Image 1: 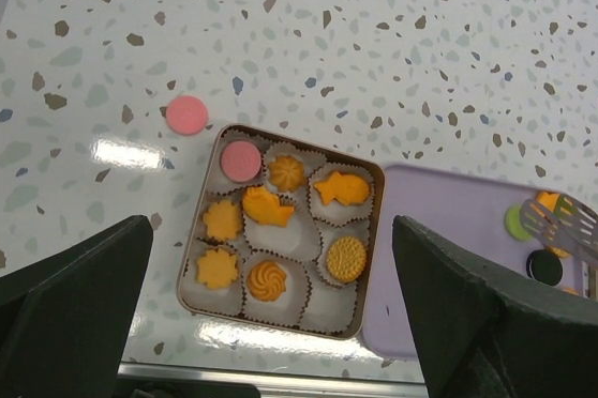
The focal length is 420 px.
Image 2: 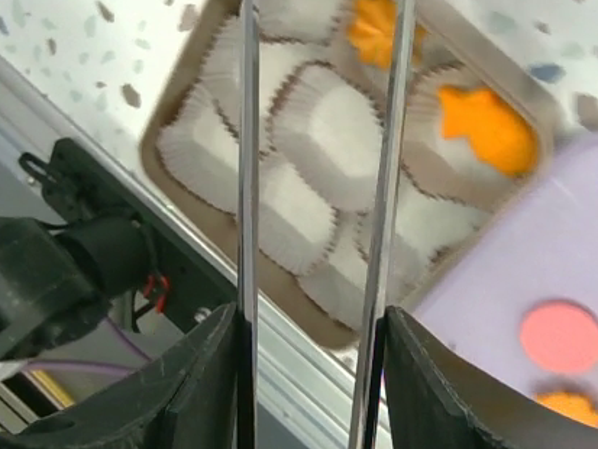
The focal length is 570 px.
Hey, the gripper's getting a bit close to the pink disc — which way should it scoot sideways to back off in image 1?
right
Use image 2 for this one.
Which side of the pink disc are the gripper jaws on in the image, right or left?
left
